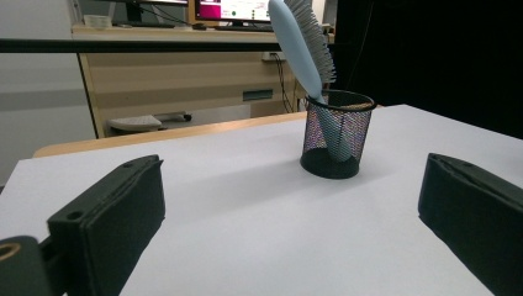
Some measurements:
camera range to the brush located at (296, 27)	26.9 centimeters
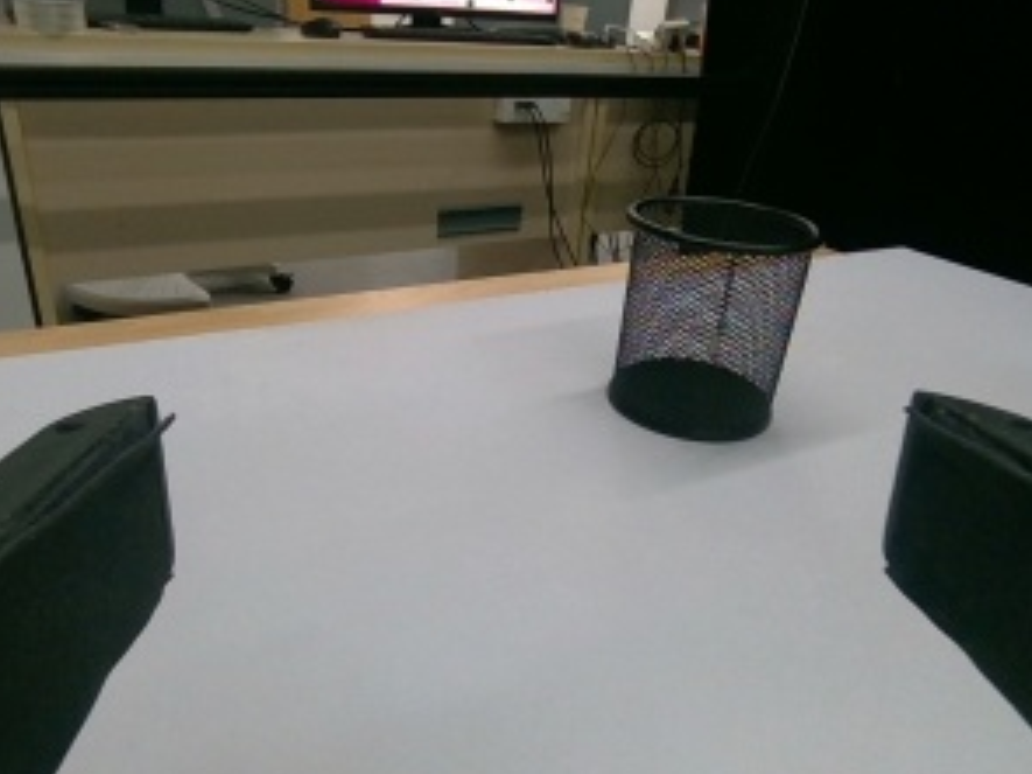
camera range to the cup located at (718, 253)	32.4 centimeters
